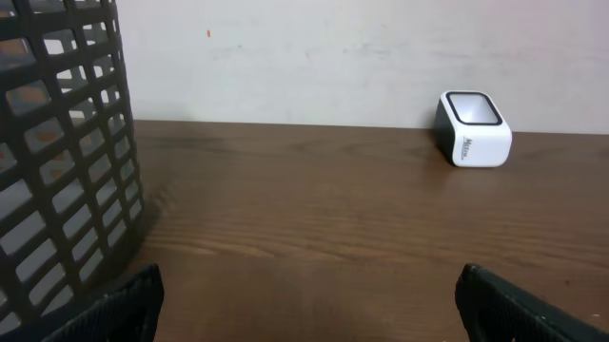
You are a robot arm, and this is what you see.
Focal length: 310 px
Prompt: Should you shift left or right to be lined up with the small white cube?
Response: right

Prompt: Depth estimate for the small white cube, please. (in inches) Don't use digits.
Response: eighteen inches

